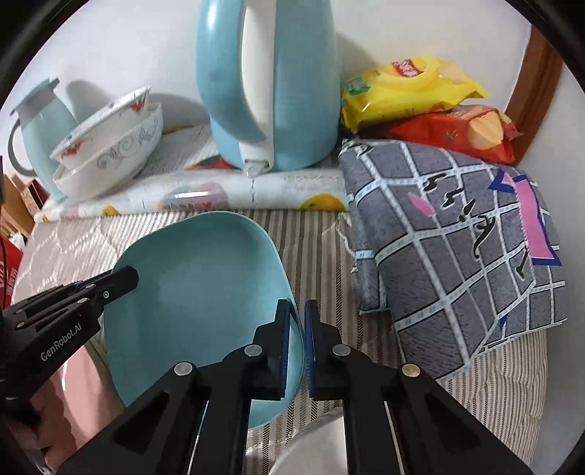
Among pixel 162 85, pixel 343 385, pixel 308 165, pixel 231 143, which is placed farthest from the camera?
pixel 162 85

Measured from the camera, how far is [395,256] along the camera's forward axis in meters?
0.12

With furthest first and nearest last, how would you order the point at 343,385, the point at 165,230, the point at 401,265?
1. the point at 165,230
2. the point at 401,265
3. the point at 343,385

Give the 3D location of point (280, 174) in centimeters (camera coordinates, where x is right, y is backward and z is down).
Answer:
(-1.4, -19.2, -6.6)

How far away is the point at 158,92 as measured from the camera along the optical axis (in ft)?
0.82

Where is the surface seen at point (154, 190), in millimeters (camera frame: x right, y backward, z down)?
(-148, -195, -61)

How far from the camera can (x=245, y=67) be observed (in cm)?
12.6

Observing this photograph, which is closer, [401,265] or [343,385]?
[343,385]

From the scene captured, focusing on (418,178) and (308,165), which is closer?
(418,178)

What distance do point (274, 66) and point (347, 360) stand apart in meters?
0.19

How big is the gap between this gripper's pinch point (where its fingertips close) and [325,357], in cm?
5.3

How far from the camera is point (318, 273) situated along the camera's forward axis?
0.18 metres

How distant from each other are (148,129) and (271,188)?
186 millimetres

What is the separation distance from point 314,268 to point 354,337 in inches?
2.49

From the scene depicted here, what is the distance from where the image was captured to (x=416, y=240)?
12.1 centimetres

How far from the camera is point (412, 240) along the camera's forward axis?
0.396ft

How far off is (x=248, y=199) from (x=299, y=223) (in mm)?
51

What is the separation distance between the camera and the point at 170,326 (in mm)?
143

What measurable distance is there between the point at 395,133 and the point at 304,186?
0.14 metres

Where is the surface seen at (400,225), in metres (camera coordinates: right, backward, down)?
(0.062, -0.125, -0.014)

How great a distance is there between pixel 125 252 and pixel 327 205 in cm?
17.1

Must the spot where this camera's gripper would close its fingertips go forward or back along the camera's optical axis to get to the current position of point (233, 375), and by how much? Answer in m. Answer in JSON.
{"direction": "back", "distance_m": 0.066}

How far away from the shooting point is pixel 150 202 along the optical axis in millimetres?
194

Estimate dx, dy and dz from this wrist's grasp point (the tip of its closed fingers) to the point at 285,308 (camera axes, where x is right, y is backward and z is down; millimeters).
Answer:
(-7, 21, -7)

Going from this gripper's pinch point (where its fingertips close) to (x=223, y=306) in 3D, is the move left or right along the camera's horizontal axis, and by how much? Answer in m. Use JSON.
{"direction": "left", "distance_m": 0.053}

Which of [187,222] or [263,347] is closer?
[263,347]

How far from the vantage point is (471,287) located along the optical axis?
0.412 ft
